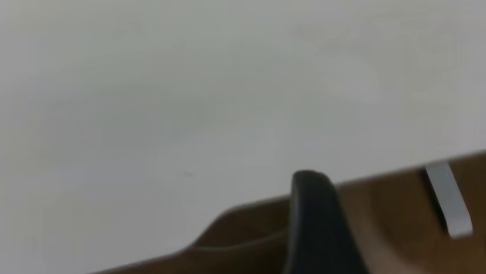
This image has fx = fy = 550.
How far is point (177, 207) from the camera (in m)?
0.46
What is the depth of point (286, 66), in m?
0.53
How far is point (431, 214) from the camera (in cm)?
125.5
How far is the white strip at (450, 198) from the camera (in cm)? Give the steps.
True size ~ 5.7 cm
Opposite edges: (438, 203), (461, 195)
Size in the image = sqrt((461 - 438)**2 + (203 - 195)**2) = 24 px
Depth = focal length * true size / size in the image = 550 * 5.7 / 24 = 130.6 cm
